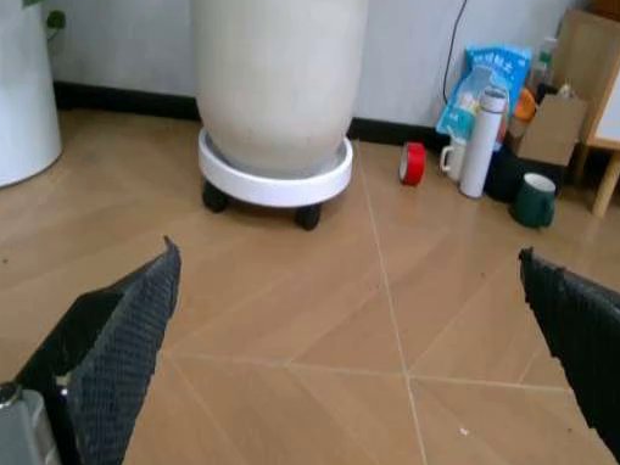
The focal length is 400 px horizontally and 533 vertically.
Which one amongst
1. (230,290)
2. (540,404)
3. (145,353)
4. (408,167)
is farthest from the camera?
(408,167)

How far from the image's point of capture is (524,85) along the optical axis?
4.019 ft

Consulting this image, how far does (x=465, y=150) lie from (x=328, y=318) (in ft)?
2.210

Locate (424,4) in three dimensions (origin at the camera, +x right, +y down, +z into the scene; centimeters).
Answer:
(35.9, -53.5, 124.8)

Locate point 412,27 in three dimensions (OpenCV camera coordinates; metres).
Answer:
(0.328, -0.490, 1.272)

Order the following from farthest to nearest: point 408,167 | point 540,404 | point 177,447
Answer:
point 408,167 > point 540,404 > point 177,447

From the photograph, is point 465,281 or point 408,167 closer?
point 465,281

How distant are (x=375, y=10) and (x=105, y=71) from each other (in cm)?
89.7

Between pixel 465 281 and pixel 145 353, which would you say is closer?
pixel 145 353

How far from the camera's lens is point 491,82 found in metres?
1.206

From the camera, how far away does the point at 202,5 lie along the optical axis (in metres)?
0.793

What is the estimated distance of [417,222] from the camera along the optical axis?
1.039 meters

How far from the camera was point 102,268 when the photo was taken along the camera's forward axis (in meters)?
0.782

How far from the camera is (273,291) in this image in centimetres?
78.6

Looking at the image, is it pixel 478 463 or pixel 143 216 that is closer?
pixel 478 463

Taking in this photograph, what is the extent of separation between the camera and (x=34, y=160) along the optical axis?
0.985 meters

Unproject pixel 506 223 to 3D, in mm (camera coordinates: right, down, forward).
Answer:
(547, -19, 1091)

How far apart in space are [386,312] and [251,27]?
1.595ft

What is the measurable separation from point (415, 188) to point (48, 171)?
3.346ft

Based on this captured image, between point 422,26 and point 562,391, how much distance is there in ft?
3.030

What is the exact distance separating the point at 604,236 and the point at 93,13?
63.37 inches

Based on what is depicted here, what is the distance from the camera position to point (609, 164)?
3.755 feet

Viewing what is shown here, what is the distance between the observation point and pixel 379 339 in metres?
0.726
